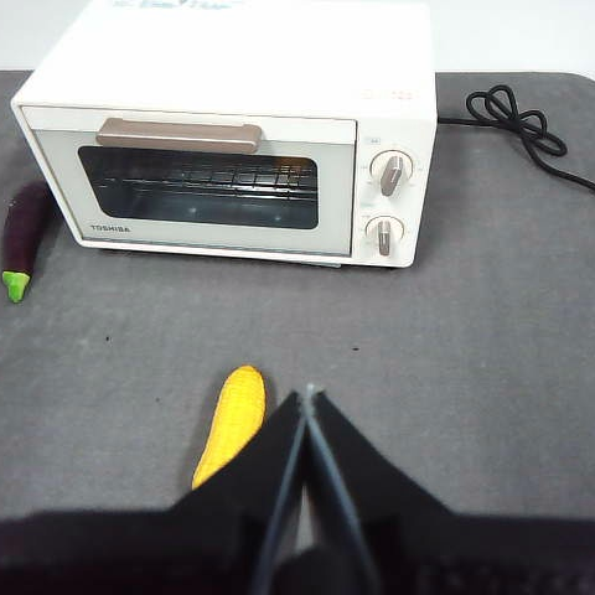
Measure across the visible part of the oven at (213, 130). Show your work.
Actual span: about 35.8 cm
Endpoints: (18, 123), (434, 139)
Span in the image = sqrt((434 - 18)^2 + (139 - 123)^2) = 416 px
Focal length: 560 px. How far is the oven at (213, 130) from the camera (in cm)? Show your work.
Distance = focal length * actual span / span in the image = 560 * 35.8 / 416 = 48.2 cm
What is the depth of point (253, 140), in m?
0.45
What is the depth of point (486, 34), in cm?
83.9
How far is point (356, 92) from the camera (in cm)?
47.3
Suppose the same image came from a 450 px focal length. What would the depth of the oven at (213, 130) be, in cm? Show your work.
Distance = focal length * actual span / span in the image = 450 * 35.8 / 416 = 38.7 cm
